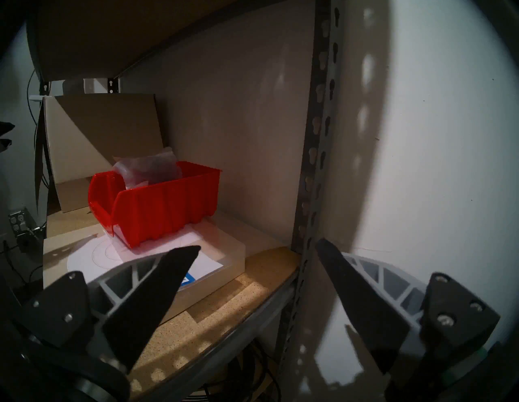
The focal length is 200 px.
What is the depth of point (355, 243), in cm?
26.0
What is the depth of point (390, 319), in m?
0.056
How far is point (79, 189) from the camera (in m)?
0.378
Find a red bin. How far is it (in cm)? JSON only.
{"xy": [139, 214], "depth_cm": 20.3}
